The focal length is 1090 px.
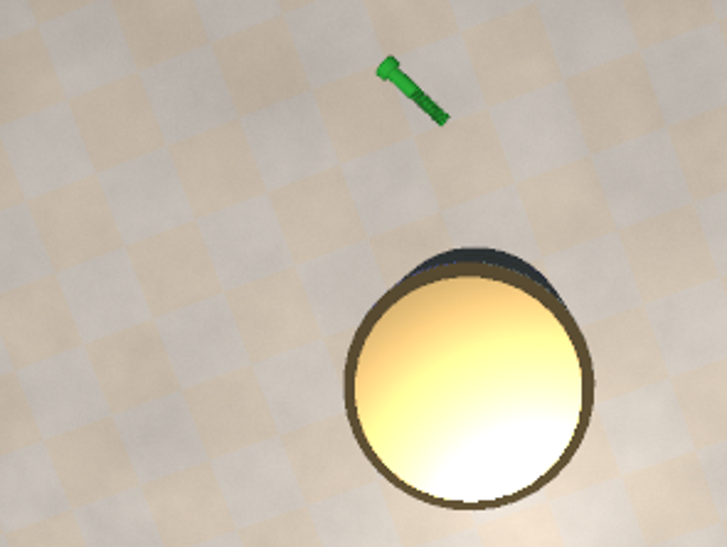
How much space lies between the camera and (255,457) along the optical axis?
43.8 cm

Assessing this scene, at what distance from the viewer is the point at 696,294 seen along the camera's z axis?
413 millimetres

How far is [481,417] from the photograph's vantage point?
1.035 feet

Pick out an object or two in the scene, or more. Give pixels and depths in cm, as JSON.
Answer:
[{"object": "can", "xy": [469, 380], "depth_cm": 31.5}, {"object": "bolt", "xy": [410, 89], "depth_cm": 41.3}]

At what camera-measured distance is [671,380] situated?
0.416m
